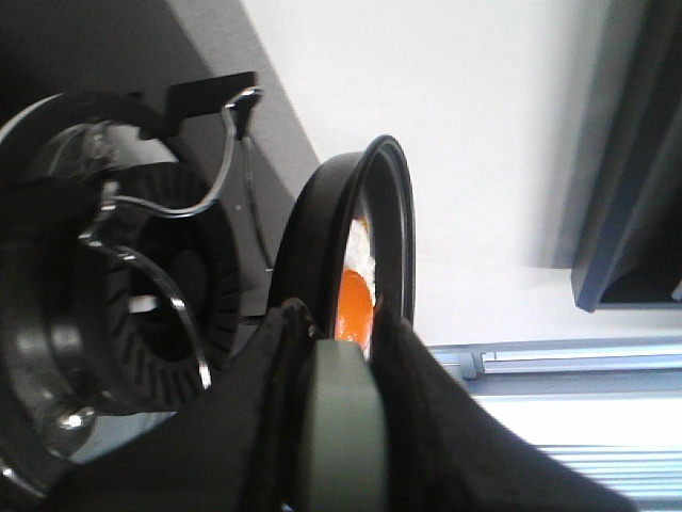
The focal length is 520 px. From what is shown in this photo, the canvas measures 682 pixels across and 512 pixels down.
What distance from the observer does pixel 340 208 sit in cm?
16.6

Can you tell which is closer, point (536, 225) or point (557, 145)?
point (557, 145)

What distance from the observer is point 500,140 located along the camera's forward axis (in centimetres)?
56.1

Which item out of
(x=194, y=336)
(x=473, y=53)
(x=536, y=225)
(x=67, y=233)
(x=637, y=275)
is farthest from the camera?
(x=637, y=275)

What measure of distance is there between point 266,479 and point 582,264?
2.484ft

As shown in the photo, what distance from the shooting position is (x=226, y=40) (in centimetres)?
39.4

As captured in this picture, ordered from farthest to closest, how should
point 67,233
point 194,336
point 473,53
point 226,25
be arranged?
point 473,53 → point 226,25 → point 194,336 → point 67,233

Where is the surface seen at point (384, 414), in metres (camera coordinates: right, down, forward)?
(0.007, 0.032, 0.092)

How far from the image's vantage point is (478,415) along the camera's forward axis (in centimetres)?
7.8

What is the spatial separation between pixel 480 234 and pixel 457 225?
42 mm

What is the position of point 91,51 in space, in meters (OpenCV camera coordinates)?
(-0.117, -0.084, 0.246)

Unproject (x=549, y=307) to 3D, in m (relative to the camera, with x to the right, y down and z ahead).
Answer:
(0.391, 0.142, 0.990)

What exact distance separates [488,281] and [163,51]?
28.26 inches

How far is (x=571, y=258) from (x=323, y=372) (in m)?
0.790

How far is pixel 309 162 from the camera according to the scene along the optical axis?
578 millimetres

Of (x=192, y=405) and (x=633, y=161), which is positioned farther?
(x=633, y=161)

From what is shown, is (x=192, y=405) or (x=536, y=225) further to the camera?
(x=536, y=225)

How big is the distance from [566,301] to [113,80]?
0.894 m

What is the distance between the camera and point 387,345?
10.8cm

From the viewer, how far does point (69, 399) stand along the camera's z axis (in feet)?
0.645

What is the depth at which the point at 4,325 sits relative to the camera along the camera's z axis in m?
0.175

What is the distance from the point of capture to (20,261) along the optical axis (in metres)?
0.180

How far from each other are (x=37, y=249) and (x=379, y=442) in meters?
0.153
